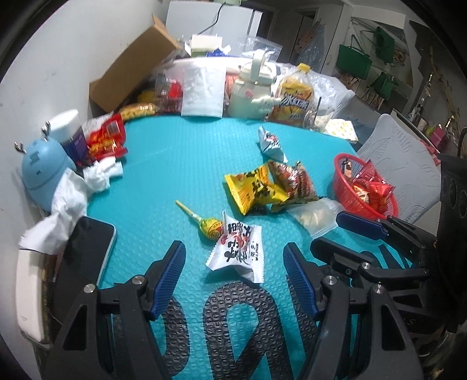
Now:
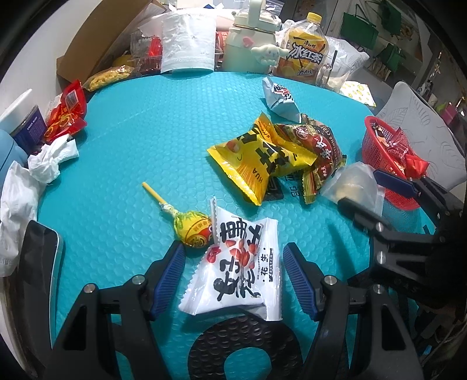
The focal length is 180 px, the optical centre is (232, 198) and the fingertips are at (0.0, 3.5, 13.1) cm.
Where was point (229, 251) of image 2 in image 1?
[233, 237]
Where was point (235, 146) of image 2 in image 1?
[241, 177]
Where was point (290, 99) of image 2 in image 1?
[277, 145]
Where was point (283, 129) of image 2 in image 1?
[271, 164]
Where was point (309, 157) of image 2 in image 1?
[283, 195]
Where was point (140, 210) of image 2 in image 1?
[176, 216]
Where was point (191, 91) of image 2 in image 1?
[205, 134]
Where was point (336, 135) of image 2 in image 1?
[312, 172]
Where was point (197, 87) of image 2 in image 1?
[210, 132]
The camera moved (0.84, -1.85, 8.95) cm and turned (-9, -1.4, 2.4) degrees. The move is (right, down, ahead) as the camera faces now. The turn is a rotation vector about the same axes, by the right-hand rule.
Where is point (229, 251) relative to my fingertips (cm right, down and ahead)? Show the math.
Same point in image 1: (233, 237)
Lens distortion: small
Without the rotation = (233, 237) rotated by (9, 1.4, -2.4) degrees = (238, 208)
Shift in y = 208 - 251 = -43 px
Pixels from centre = 208 - 198 = 10 px
Depth = (focal length · move down - pixels from centre · move ahead) / shift = (180 · (-1.85) - 10 · 8.95) / (-43) = (-333 - 89.5) / (-43) = -422.5 / (-43) = 9.8 cm
Right of the camera = (x - centre x) · depth / focal length = (229 - 232) · 9.8 / 180 = -0.2 cm
Down from the camera = (y - centre y) · depth / focal length = (251 - 198) · 9.8 / 180 = 2.9 cm
From the fingertips = (right, down, depth) - fingertips = (-0.2, 2.9, 9.8) - (0.0, 3.5, 13.1) = (-0.2, -0.6, -3.3) cm
Between the fingers? maybe
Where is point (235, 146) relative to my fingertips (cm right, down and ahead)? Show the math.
Same point in image 1: (241, 177)
Lens distortion: small
Without the rotation = (241, 177) rotated by (9, 1.4, -2.4) degrees = (244, 147)
Shift in x = 244 - 235 = 9 px, too small to triangulate
Depth by eye ≈ 14.9 cm
Right of the camera = (x - centre x) · depth / focal length = (235 - 232) · 14.9 / 180 = 0.2 cm
Down from the camera = (y - centre y) · depth / focal length = (146 - 198) · 14.9 / 180 = -4.3 cm
From the fingertips = (right, down, depth) - fingertips = (0.2, -4.3, 14.9) - (0.0, 3.5, 13.1) = (0.2, -7.8, 1.8) cm
Between the fingers? no
